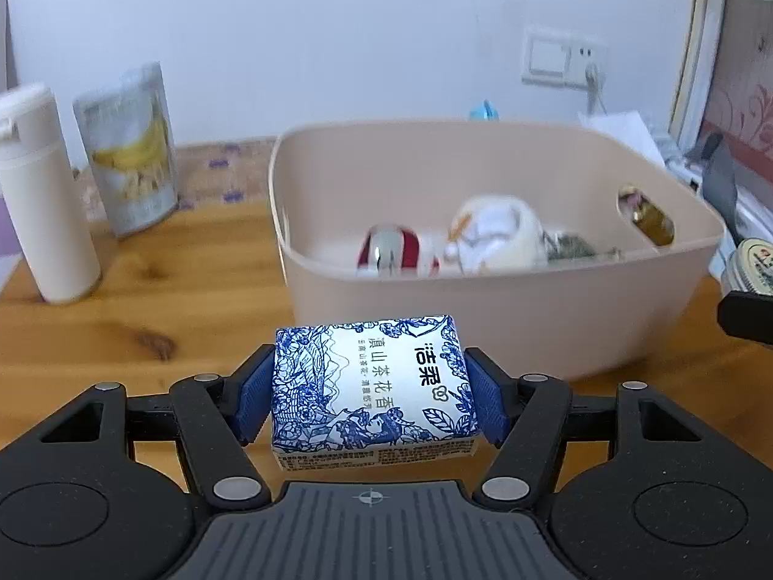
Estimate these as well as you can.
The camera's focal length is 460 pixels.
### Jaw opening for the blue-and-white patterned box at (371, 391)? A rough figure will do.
Roughly 56 millimeters.

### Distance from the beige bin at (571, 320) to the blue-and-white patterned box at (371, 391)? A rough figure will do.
Roughly 149 millimeters.

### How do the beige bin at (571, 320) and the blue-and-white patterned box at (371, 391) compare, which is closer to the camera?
The blue-and-white patterned box.

